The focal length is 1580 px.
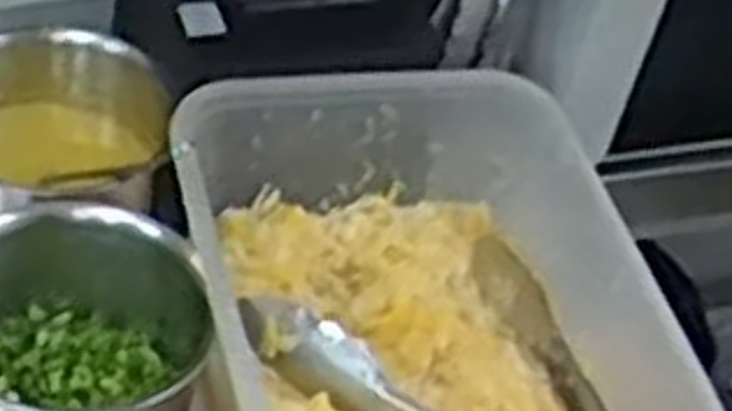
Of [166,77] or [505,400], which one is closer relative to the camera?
[505,400]

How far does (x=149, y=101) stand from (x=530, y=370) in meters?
0.264

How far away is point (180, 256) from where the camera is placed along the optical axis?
0.770 m

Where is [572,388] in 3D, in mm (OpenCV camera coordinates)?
(103, 91, 790)

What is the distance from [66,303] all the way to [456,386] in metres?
0.207

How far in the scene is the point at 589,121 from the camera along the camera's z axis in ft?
3.912

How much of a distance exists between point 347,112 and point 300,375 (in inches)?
7.04

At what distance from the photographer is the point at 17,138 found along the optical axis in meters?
0.881

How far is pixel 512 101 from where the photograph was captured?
0.862 meters

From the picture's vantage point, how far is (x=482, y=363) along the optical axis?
2.551 feet

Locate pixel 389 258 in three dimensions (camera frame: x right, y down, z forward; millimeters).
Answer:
(13, 30, 872)

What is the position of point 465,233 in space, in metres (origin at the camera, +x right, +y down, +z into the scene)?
(0.055, 0.016, 0.877)

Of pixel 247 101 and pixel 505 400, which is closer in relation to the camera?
pixel 505 400

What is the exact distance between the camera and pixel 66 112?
902 millimetres

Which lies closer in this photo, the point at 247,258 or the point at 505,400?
the point at 505,400

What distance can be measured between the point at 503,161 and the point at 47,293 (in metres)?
0.263

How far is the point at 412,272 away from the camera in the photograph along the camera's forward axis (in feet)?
2.857

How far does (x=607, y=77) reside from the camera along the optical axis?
1159 millimetres

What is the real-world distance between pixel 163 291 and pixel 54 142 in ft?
0.493

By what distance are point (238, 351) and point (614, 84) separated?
53.6 centimetres

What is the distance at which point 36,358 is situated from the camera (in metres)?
0.772
